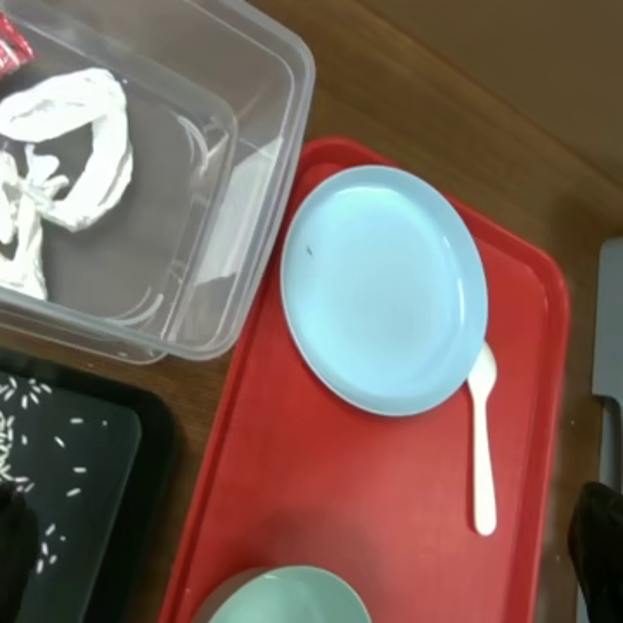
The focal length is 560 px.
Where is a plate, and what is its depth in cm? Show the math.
Position in the image: (383, 276)
Edges: (385, 166), (385, 414)
Span in the image = 414 - 166 = 248 px
Physical span: about 18.7 cm
Depth = focal length * physical span / span in the image = 560 * 18.7 / 248 = 42.2 cm
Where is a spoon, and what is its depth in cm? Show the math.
Position in the image: (483, 372)
Edges: (481, 348), (481, 533)
Span in the image = 533 - 348 = 185 px
Physical span: about 14.7 cm
Depth = focal length * physical span / span in the image = 560 * 14.7 / 185 = 44.5 cm
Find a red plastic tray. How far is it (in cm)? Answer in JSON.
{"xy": [333, 492], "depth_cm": 38.6}
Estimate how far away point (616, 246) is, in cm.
55.2
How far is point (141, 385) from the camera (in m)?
0.336
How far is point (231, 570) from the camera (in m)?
0.346
